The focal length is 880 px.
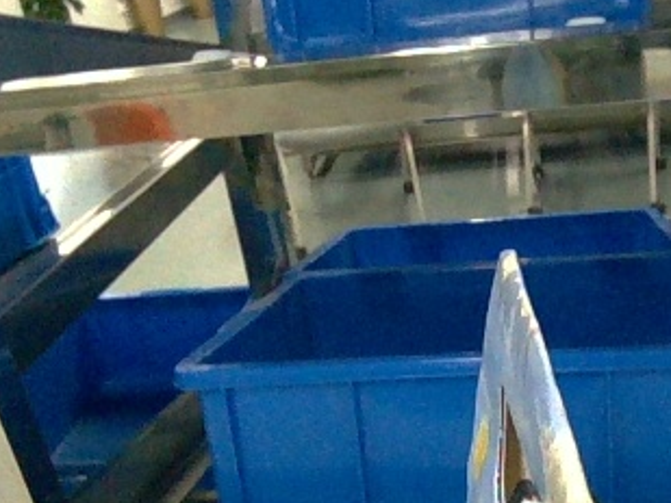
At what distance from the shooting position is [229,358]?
30.61 inches

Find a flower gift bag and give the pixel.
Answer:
(520, 426)

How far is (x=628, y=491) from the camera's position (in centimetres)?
63.9

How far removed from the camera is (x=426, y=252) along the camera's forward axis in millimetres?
1326

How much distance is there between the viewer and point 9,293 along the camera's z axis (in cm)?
82.7

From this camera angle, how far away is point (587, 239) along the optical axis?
1251mm

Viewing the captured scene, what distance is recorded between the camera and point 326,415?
0.680 metres

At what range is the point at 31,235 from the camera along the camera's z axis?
948 mm

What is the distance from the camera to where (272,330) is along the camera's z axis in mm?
902

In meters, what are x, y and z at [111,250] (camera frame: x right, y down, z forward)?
(-0.234, 0.001, 0.976)
